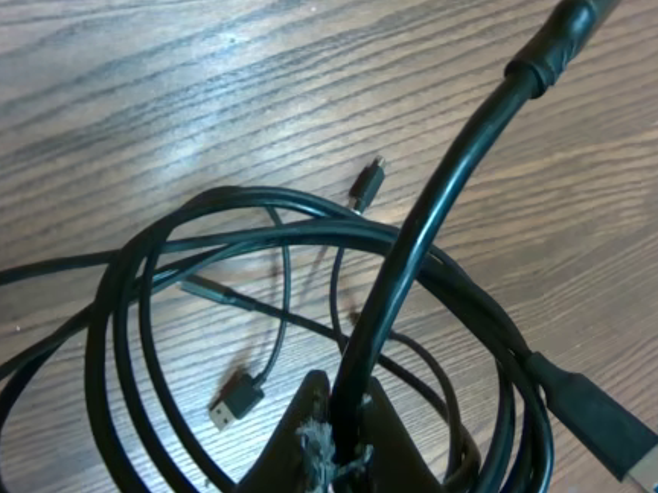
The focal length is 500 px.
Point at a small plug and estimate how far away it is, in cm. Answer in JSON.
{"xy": [242, 394], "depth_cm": 26.1}
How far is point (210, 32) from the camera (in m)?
0.234
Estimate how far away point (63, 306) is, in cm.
22.6
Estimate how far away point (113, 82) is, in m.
0.221
